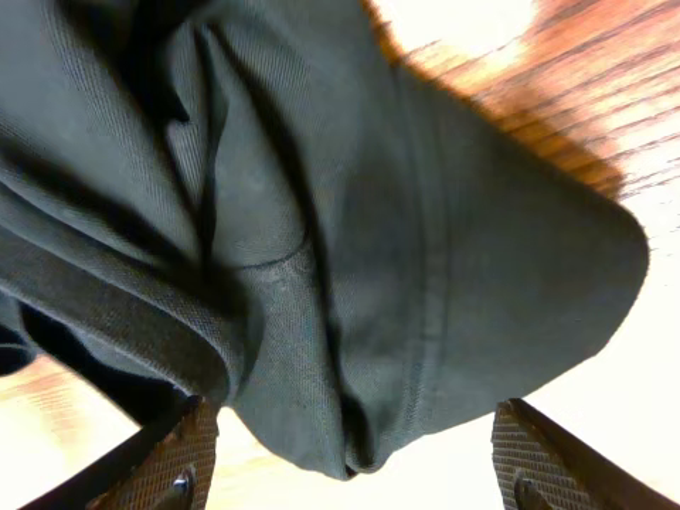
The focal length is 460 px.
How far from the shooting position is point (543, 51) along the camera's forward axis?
0.381ft

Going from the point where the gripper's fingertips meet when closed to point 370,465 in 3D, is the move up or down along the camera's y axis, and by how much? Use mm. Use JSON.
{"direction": "down", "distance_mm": 42}

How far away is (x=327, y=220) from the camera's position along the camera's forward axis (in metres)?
0.142

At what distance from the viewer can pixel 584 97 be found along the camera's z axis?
11.9 centimetres

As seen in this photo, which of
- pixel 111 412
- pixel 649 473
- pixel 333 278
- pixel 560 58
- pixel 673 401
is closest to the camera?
pixel 560 58

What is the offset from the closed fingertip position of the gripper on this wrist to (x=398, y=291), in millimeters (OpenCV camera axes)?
(16, -23, 46)

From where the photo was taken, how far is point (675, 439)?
0.180 metres

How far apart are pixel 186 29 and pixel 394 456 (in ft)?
0.732

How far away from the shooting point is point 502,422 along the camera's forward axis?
0.089m

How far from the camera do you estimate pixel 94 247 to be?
12.7cm

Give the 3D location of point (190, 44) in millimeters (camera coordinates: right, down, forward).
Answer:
(-38, -54, 119)

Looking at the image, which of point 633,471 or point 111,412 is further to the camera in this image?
point 111,412

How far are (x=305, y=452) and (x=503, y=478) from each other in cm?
10.1

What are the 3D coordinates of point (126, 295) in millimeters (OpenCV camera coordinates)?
(-58, 11, 127)

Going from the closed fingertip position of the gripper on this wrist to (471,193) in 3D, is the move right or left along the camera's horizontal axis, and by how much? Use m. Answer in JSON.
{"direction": "right", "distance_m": 0.034}

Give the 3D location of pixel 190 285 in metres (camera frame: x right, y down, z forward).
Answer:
(-0.044, 0.009, 0.136)

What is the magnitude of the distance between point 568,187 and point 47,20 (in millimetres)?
134

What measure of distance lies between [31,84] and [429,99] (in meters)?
0.100

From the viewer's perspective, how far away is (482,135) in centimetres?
12.3

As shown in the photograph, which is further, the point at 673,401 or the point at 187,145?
the point at 673,401

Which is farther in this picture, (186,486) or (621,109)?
(621,109)

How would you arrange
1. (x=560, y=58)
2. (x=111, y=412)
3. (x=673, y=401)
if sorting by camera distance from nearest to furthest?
(x=560, y=58) → (x=673, y=401) → (x=111, y=412)

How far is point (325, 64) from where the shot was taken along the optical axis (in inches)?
5.01

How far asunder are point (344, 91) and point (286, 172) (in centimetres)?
2.8

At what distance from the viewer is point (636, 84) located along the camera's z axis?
114mm

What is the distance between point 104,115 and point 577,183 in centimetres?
12.5

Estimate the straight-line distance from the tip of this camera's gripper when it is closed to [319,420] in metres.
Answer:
0.072
